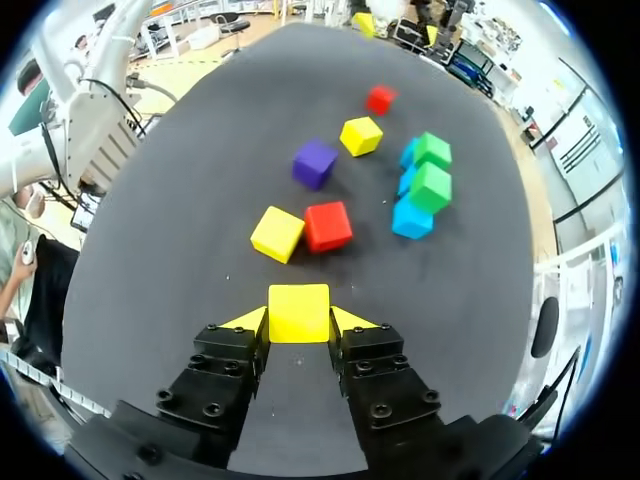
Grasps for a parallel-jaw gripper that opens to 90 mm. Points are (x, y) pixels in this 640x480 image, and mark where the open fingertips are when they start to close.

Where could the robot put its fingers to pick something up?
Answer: [[296, 206], [304, 272]]

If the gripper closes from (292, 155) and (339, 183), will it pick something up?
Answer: Yes

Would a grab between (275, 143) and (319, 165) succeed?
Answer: No

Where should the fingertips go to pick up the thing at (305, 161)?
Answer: [[291, 158], [337, 184]]

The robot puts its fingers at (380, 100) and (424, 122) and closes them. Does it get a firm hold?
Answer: No

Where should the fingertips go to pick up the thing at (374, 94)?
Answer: [[363, 96], [394, 112]]

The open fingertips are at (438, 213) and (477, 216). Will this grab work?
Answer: No

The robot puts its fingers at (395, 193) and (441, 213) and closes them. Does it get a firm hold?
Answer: Yes

